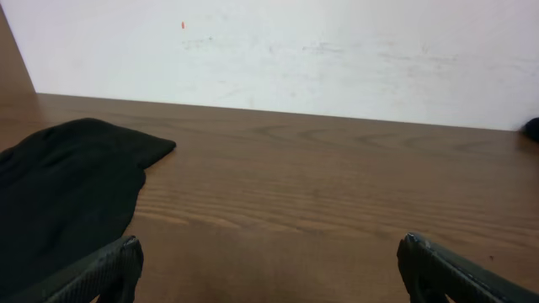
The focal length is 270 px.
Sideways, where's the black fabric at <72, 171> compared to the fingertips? 277 mm to the left
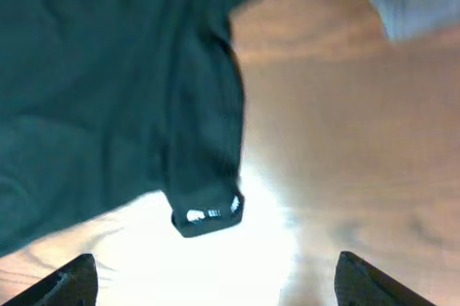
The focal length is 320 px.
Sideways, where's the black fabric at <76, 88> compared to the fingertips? 171 mm to the left
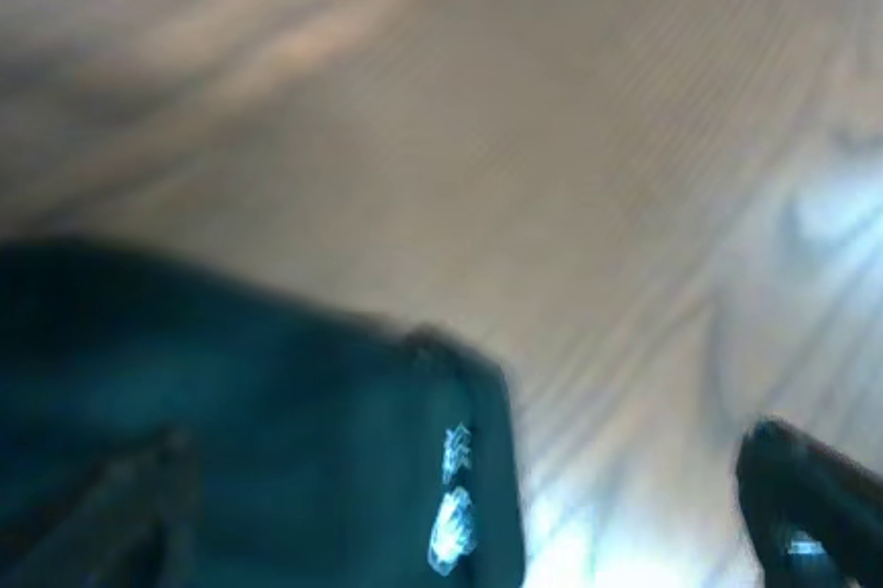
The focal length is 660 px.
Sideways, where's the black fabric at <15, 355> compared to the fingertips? 127 mm to the left
